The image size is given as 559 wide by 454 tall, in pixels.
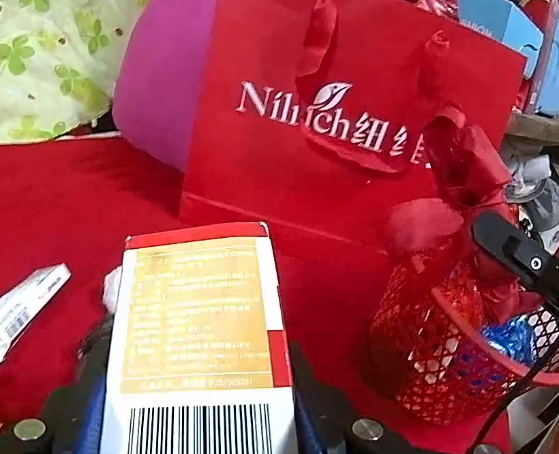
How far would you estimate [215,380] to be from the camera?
0.096 metres

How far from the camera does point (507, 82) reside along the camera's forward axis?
0.404m

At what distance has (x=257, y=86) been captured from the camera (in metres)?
0.447

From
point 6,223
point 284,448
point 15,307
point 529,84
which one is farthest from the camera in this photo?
point 529,84

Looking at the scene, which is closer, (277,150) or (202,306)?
(202,306)

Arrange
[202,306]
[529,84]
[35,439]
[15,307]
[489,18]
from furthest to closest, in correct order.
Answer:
1. [529,84]
2. [489,18]
3. [15,307]
4. [202,306]
5. [35,439]

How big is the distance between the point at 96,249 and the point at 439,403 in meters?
0.403

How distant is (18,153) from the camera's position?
2.049 feet

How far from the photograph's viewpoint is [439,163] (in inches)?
8.17

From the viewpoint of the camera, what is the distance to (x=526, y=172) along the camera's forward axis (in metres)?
1.218

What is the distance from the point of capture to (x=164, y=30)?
0.603 meters

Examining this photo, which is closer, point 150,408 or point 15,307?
point 150,408

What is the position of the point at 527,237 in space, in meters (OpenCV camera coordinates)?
(0.125, 0.004, 0.183)

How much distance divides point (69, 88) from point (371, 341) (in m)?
0.800

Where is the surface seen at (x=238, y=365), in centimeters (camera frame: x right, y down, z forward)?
(-0.9, 3.4, 9.9)

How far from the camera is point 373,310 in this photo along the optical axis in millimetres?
484

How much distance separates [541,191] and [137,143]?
1.385 metres

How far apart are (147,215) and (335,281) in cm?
25.4

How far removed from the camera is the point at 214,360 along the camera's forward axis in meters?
0.100

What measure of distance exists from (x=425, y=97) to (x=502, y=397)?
30.8 cm

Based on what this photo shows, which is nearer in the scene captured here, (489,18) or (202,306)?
(202,306)

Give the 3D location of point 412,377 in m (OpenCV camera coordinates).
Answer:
(0.127, 0.134, 0.356)

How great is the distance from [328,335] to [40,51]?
84.0 centimetres
